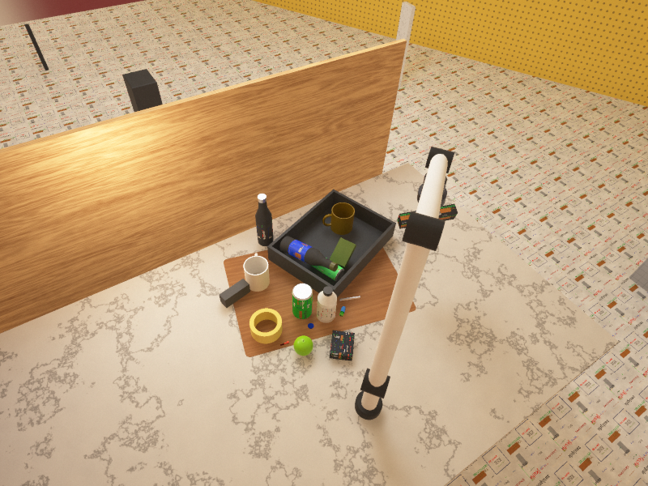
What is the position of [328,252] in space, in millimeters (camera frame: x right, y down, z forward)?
(17, 35, 1669)

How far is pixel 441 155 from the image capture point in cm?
117.3

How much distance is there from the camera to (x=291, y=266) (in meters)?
1.56

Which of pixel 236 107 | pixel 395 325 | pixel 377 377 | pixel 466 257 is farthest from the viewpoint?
pixel 466 257

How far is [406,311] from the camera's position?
0.94 metres

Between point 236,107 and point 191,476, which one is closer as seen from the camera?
point 191,476

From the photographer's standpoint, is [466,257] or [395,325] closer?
[395,325]

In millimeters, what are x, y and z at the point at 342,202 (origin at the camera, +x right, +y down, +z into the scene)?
(71, -157, 1718)

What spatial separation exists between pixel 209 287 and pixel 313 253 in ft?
1.26

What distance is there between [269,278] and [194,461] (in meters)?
0.61

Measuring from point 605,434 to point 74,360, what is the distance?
7.014ft

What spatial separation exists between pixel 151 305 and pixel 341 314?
2.113ft

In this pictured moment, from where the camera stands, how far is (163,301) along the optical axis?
1.50m

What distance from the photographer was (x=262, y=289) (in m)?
1.54

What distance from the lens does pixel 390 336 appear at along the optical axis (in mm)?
1000

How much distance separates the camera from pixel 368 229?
1755 millimetres

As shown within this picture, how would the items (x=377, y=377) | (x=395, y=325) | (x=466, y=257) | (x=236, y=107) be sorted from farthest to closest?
(x=466, y=257)
(x=236, y=107)
(x=377, y=377)
(x=395, y=325)

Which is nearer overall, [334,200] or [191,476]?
[191,476]

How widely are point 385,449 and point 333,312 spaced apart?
17.01 inches

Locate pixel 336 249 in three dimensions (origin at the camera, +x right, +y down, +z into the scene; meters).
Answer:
(0.045, 0.022, 1.592)

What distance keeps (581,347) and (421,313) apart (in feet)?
1.74

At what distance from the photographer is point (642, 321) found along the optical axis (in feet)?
7.61

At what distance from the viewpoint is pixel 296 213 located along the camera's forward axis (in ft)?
5.91
